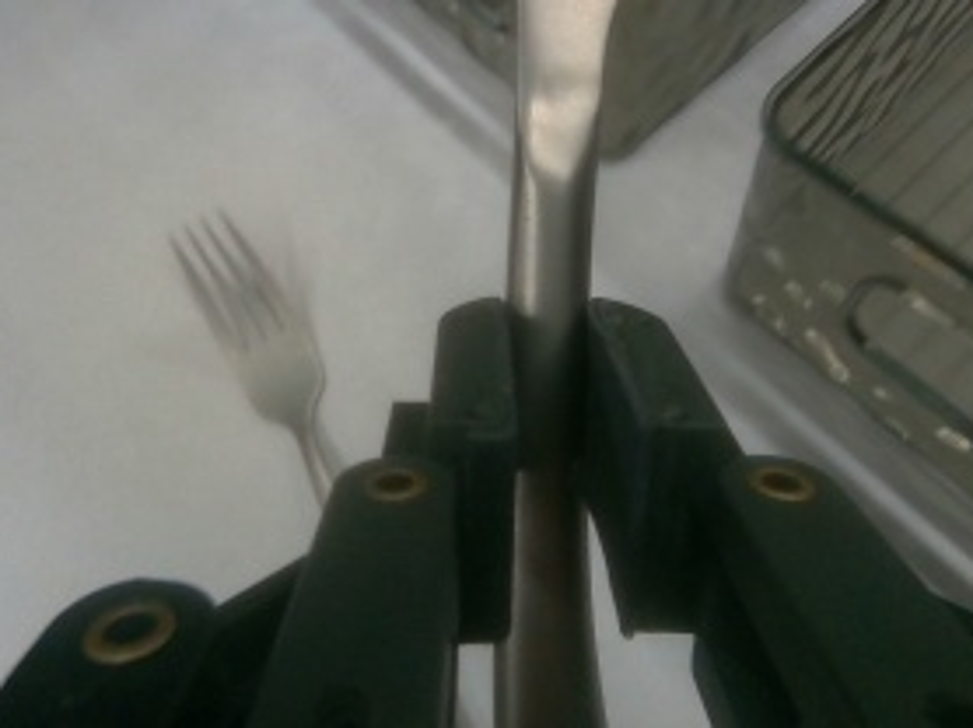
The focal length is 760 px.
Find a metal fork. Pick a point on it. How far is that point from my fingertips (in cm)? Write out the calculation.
Where the fingertips would meet: at (538, 352), depth ≈ 11.2 cm
Metal fork: at (260, 323), depth ≈ 22.9 cm
Forward = object depth − fingertip depth = 22.9 − 11.2 = 11.7 cm
Right of the fingertips ≈ -7.4 cm
Down from the fingertips ≈ -0.2 cm
Distance = √(forward² + right² + down²) = √(11.7² + (-7.4)² + (-0.2)²) = 13.8 cm
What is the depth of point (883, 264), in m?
0.14
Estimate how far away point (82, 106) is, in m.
0.27
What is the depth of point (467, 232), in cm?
23.0
